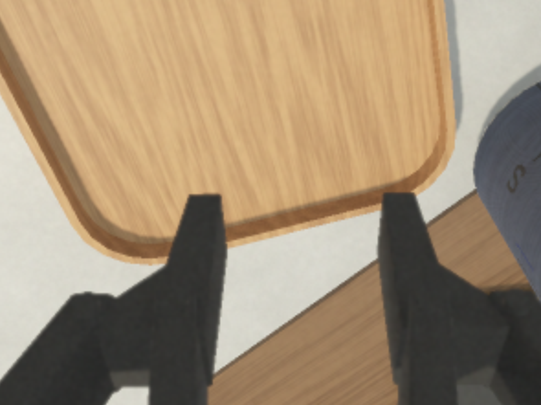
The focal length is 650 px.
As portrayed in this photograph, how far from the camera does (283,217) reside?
25.6cm

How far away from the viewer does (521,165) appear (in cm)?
21.3

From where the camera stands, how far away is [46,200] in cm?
24.7

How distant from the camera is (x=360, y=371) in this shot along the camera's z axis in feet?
1.060

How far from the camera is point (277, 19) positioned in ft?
0.679

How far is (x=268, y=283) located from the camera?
28.5 centimetres
